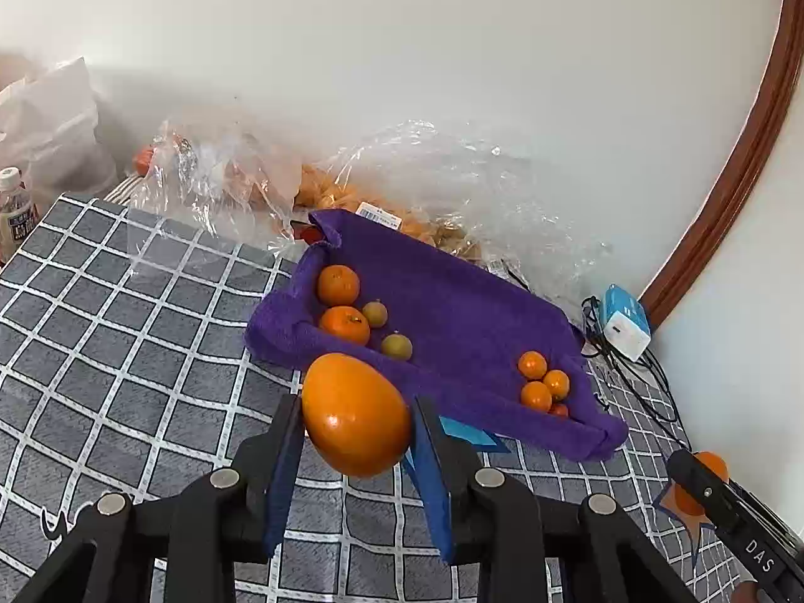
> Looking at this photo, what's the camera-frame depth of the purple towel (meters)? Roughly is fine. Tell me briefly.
Maybe 0.42 m.
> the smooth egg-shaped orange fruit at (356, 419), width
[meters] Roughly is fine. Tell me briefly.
0.04 m
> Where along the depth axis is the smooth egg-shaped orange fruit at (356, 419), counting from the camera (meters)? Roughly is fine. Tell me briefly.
About 0.10 m from the camera.
